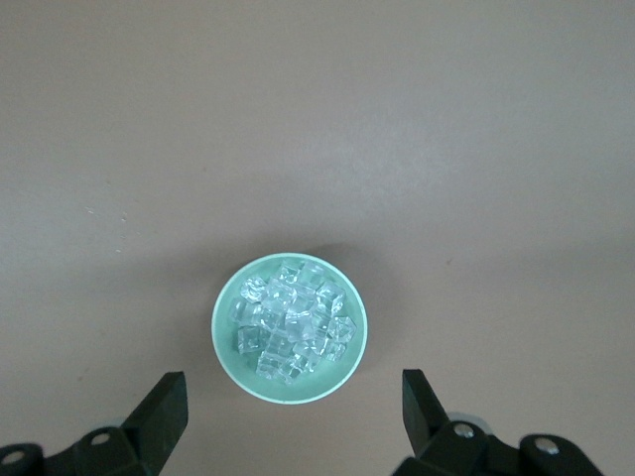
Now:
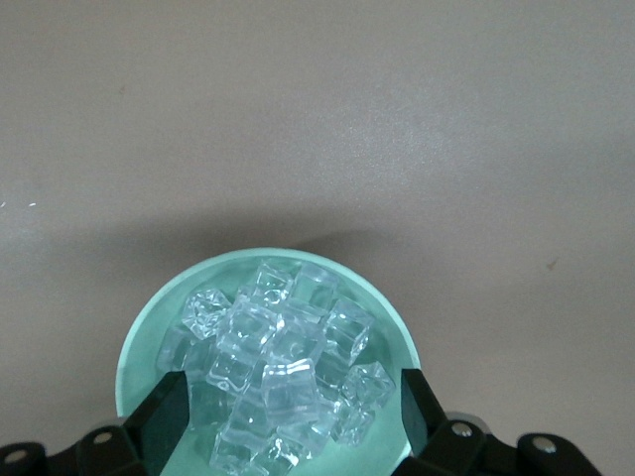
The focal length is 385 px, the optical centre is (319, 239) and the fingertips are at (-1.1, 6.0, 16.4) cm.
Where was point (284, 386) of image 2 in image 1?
[296, 327]
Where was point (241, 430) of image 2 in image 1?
[273, 353]
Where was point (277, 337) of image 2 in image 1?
[292, 300]
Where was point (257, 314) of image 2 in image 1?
[282, 288]
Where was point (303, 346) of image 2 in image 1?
[306, 305]
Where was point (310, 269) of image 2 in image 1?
[309, 264]
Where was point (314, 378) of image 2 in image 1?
[311, 320]
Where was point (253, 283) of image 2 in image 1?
[279, 272]
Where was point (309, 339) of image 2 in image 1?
[309, 301]
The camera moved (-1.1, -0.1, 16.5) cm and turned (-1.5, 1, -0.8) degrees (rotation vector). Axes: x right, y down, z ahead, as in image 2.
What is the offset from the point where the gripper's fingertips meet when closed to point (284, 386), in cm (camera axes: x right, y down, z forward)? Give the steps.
In image 1: (296, 327)
Lens distortion: small
With the camera's turn undone = (296, 327) rotated by (1.5, -1, 0.8) degrees = (288, 316)
Shift in y = 316 - 386 = -70 px
Pixels from centre = 316 - 239 = 77 px
Depth = (focal length * move down - pixels from centre * move ahead) / shift = (385 * (-0.1) - 77 * 16.5) / (-70) = (-38.5 - 1270.5) / (-70) = -1309 / (-70) = 18.7 cm
Right of the camera = (x - centre x) * depth / focal length = (284 - 319) * 18.7 / 385 = -1.7 cm
Down from the camera = (y - centre y) * depth / focal length = (386 - 239) * 18.7 / 385 = 7.1 cm
From the fingertips = (right, down, depth) - fingertips = (-1.7, 7.1, 18.7) - (-1.1, 6.0, 16.4) = (-0.6, 1.1, 2.3) cm
Would the fingertips close on that exact spot? no
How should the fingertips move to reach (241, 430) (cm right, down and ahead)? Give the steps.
In image 1: (273, 353)
Lens distortion: small
With the camera's turn undone = (273, 353) rotated by (1.5, -1, 0.8) degrees = (265, 342)
Shift in y = 342 - 430 = -88 px
Pixels from centre = 342 - 239 = 103 px
Depth = (focal length * move down - pixels from centre * move ahead) / shift = (385 * (-0.1) - 103 * 16.5) / (-88) = (-38.5 - 1699.5) / (-88) = -1738 / (-88) = 19.8 cm
Right of the camera = (x - centre x) * depth / focal length = (241 - 319) * 19.8 / 385 = -4.0 cm
Down from the camera = (y - centre y) * depth / focal length = (430 - 239) * 19.8 / 385 = 9.8 cm
From the fingertips = (right, down, depth) - fingertips = (-4.0, 9.8, 19.8) - (-1.1, 6.0, 16.4) = (-2.9, 3.8, 3.4) cm
Would the fingertips close on that exact spot? no
